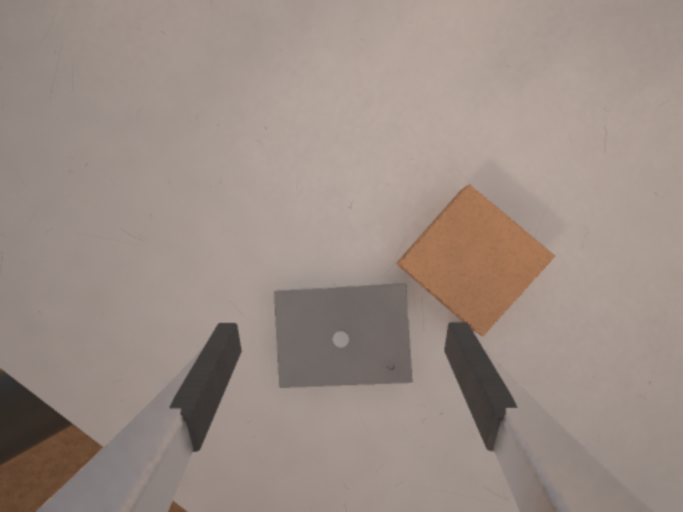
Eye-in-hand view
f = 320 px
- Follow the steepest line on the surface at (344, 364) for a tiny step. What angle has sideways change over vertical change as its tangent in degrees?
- 90°
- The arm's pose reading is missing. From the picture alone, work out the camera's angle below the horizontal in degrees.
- 86°
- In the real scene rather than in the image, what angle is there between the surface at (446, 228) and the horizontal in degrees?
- 0°
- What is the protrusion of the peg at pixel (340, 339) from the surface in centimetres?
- 0.6 cm
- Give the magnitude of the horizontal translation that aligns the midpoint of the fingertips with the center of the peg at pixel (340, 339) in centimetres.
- 3.0 cm
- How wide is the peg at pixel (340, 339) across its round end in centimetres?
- 1.1 cm
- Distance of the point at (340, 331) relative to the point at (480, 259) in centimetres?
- 10.8 cm
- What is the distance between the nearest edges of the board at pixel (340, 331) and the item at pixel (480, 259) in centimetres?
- 0.7 cm
